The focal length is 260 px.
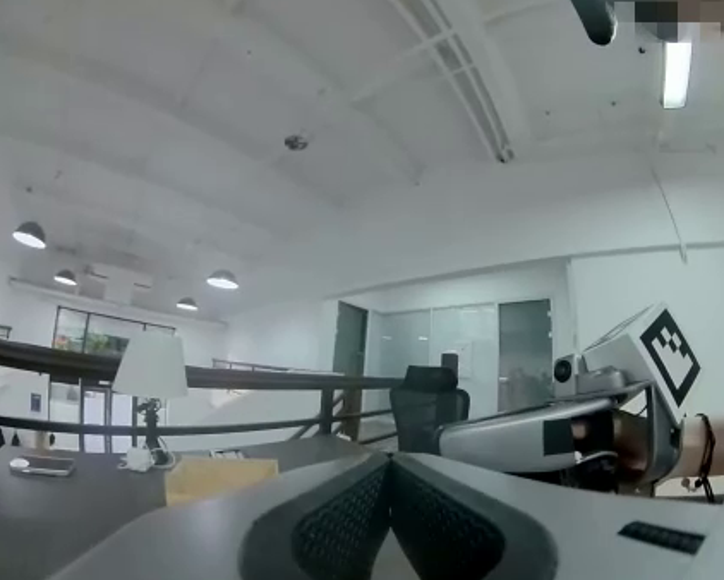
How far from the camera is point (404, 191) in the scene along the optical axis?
3.512 m

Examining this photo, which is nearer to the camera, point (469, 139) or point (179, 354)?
point (179, 354)

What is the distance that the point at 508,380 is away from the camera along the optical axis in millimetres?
3578

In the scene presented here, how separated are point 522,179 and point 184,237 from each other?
5692 mm

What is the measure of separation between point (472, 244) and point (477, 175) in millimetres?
917

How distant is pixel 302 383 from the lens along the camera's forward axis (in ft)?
3.776

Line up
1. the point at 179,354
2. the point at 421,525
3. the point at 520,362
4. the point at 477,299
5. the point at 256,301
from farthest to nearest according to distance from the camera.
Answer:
the point at 256,301 > the point at 477,299 > the point at 520,362 > the point at 179,354 > the point at 421,525

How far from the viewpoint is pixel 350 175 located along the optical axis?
3.558 m

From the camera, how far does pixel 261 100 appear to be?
2.450m

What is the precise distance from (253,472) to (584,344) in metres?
2.406

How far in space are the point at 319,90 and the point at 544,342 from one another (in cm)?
443.6

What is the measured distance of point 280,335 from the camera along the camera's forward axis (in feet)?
17.134

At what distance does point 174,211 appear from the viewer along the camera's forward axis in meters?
4.023

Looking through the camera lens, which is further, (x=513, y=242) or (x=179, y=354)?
(x=513, y=242)

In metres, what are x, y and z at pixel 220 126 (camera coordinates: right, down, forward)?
(-1.678, -1.954, 2.713)

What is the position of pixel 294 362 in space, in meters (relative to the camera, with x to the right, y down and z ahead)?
(-1.317, 1.371, 4.788)

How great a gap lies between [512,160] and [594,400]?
10.898 feet

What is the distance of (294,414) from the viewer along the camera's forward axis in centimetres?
276.1

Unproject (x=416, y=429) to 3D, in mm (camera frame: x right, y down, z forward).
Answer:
(296, 789, 1304)

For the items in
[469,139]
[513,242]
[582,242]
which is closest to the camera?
[582,242]

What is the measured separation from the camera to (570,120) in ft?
6.287

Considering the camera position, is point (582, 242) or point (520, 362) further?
point (520, 362)

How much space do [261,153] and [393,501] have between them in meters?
3.819
